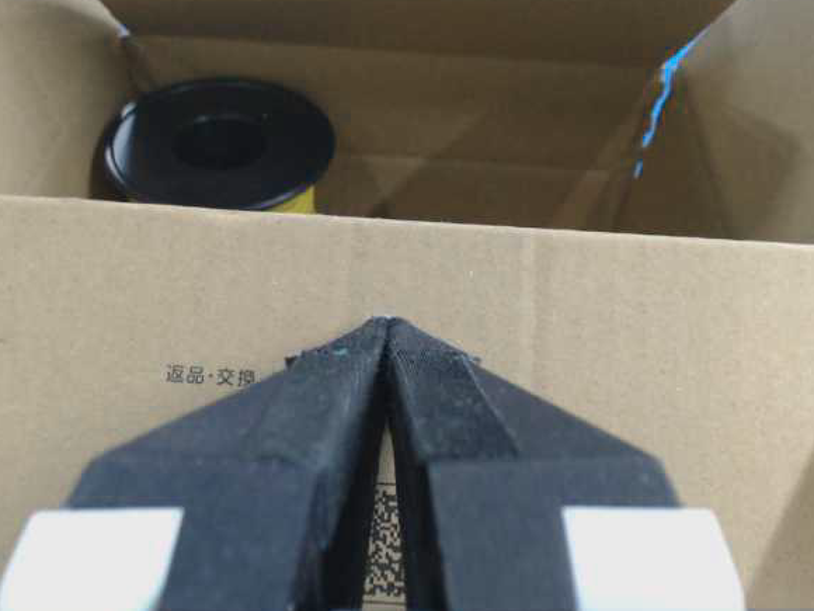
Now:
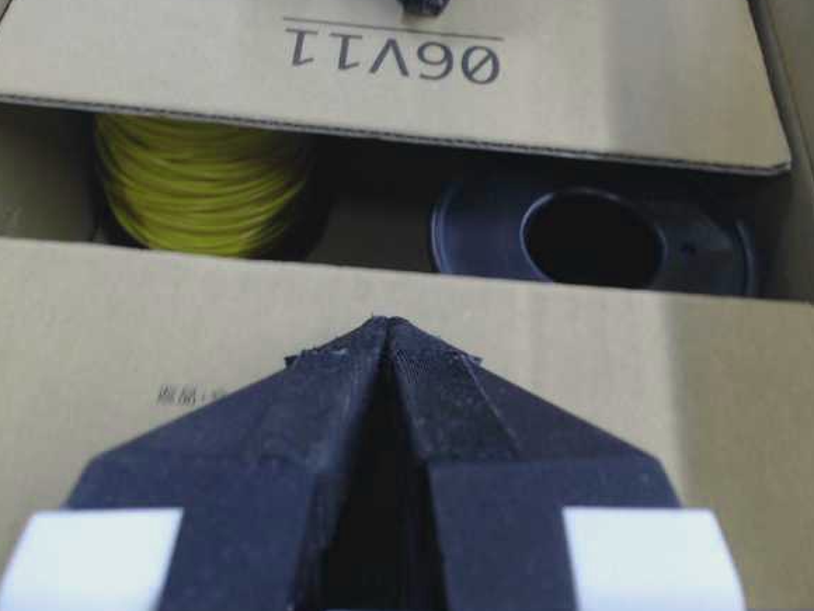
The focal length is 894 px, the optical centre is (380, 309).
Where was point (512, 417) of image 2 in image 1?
on the gripper
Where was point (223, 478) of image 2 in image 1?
on the gripper
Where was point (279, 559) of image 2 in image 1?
on the gripper
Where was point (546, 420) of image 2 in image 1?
on the gripper
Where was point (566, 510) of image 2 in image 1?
on the gripper
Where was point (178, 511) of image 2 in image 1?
on the gripper
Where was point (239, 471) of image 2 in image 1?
on the gripper
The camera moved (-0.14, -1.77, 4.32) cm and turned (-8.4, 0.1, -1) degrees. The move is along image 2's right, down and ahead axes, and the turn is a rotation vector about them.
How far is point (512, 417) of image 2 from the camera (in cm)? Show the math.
In image 1: it moves with the camera, so can't triangulate
Depth by eye ≈ 9.2 cm
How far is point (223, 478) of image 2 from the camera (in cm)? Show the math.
In image 1: it moves with the camera, so can't triangulate
Depth by eye ≈ 7.3 cm
